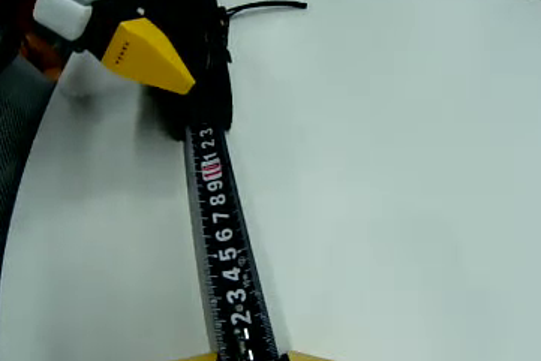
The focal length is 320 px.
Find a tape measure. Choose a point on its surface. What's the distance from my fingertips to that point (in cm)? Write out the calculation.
Where the fingertips would meet: pixel (264, 350), depth ~ 12.5 cm
Tape measure: pixel (236, 306), depth ~ 12.5 cm
Ahead = object depth - fingertip depth = 12.5 - 12.5 = 0.0 cm
Right of the fingertips ~ -1.2 cm
Down from the fingertips ~ -2.1 cm
Distance = sqrt(ahead**2 + right**2 + down**2) = sqrt(0.0**2 + (-1.2)**2 + (-2.1)**2) = 2.4 cm
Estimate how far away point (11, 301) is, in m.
0.144
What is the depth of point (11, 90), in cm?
21.8
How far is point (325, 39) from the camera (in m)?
0.254
